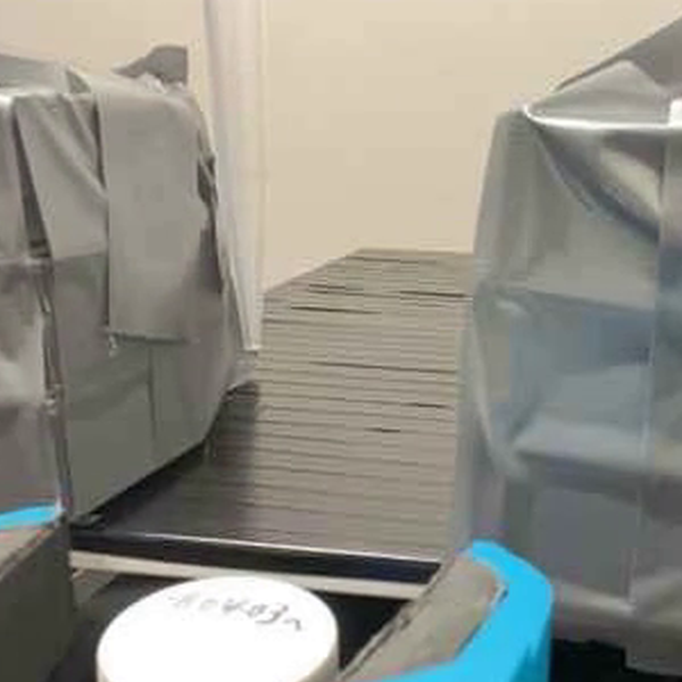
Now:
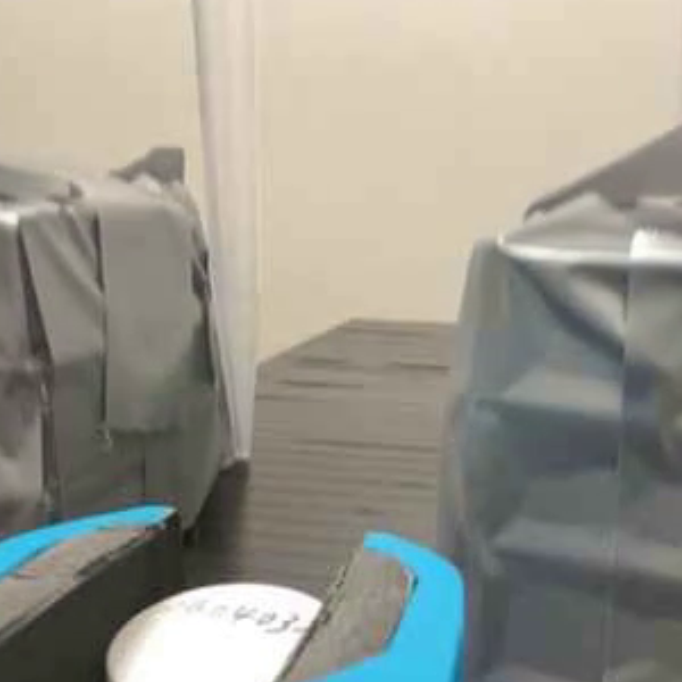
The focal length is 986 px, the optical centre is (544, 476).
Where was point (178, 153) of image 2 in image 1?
[181, 52]
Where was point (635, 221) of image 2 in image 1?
[671, 92]
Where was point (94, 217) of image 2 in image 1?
[93, 105]
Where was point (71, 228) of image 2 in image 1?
[69, 116]
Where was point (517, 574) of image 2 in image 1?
[541, 476]
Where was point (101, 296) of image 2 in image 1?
[102, 191]
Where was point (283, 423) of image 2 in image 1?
[292, 347]
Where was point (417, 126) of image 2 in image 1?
[429, 47]
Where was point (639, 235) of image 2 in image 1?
[677, 104]
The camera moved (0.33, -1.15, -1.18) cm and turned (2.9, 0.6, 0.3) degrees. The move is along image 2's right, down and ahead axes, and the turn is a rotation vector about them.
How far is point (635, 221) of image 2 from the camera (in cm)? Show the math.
In image 1: (671, 92)
Lens distortion: small
With the camera's turn undone = (671, 92) rotated by (-2.9, -0.6, -0.3) degrees = (656, 148)
Disparity in y = 148 - 221 = -73 px
Pixels from centre = 148 - 476 = -328 px
Depth = (focal length * move down - pixels from centre * move ahead) / disparity = (986 * (-1.15) - (-328) * (-1.18)) / (-73) = (-1133.9 - 387.04) / (-73) = -1520.94 / (-73) = 20.8 cm
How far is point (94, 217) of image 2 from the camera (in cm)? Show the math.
In image 1: (93, 105)
Lens distortion: too large to triangulate
Depth ~ 28.8 cm
